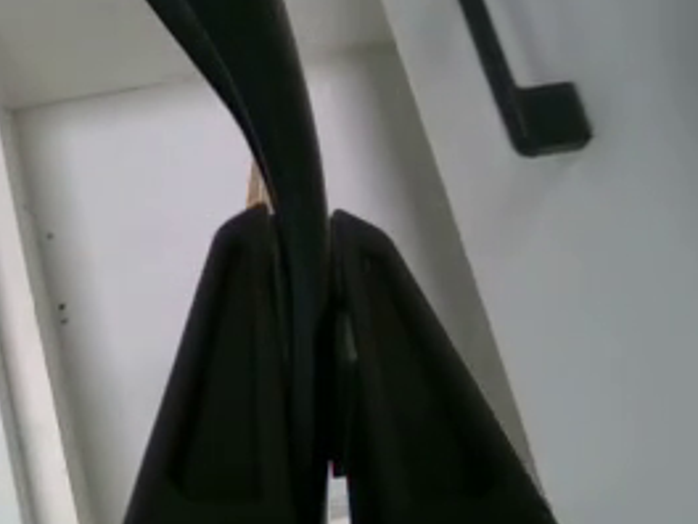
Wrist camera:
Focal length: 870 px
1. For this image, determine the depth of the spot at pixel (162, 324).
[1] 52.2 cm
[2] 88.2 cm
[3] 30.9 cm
[1] 52.2 cm
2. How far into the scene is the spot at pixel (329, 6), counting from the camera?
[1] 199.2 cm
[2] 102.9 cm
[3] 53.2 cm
[3] 53.2 cm
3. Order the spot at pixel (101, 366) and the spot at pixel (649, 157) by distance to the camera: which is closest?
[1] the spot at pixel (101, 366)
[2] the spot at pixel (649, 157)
[2] the spot at pixel (649, 157)
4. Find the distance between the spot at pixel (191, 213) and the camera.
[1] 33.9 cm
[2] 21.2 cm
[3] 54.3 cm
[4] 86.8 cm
[3] 54.3 cm
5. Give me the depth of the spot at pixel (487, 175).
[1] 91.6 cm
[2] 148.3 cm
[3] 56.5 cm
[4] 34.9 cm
[4] 34.9 cm
